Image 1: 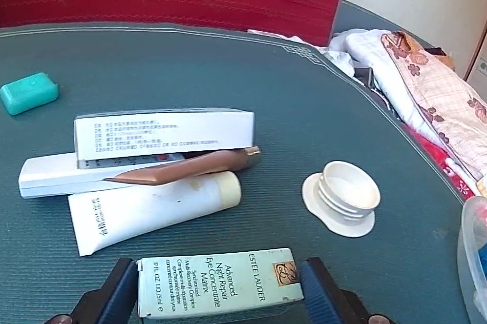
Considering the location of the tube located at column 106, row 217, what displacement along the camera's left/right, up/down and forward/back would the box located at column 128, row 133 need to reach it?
left by 1.0 cm, down by 4.7 cm and back by 0.7 cm

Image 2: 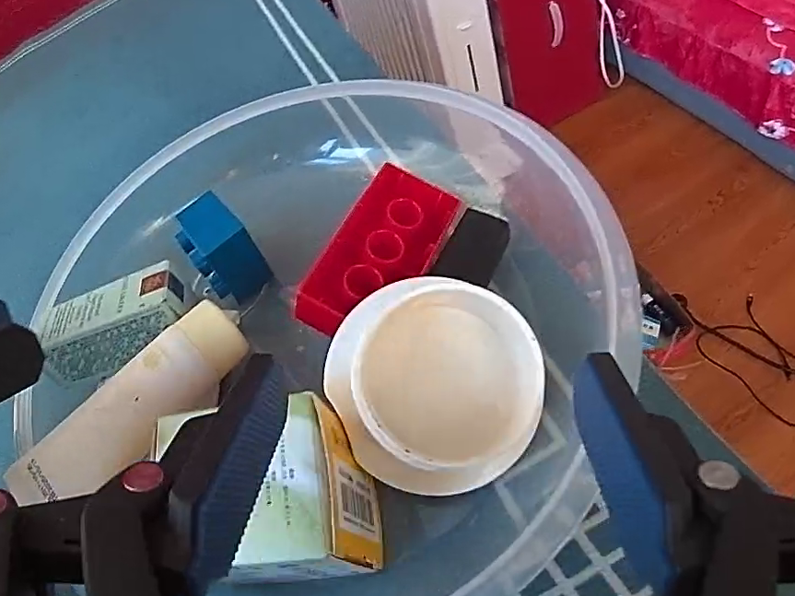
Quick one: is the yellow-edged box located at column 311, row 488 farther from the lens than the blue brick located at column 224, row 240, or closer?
closer

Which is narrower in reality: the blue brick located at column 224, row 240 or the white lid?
the blue brick

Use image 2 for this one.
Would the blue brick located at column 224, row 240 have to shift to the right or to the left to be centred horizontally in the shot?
right

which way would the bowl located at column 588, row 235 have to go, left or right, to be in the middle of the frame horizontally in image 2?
left

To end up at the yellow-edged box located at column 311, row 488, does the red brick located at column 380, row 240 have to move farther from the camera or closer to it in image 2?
closer

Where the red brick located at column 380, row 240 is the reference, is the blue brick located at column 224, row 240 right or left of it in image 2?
left

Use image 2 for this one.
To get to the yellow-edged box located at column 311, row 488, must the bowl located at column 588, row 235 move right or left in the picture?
left

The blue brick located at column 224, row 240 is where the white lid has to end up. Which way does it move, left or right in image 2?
left

